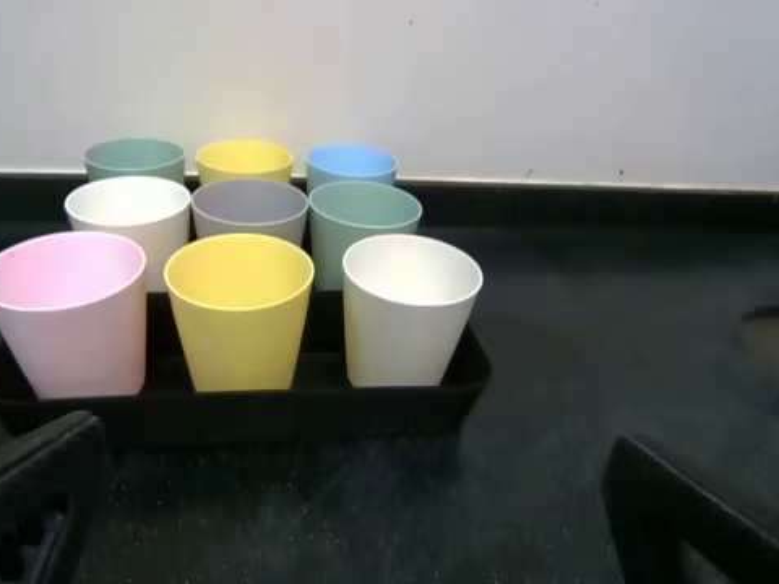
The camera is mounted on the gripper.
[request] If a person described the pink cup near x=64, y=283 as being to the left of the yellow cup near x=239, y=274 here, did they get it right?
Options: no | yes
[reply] yes
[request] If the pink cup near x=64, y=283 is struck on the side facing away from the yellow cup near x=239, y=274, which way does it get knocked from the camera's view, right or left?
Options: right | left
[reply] right
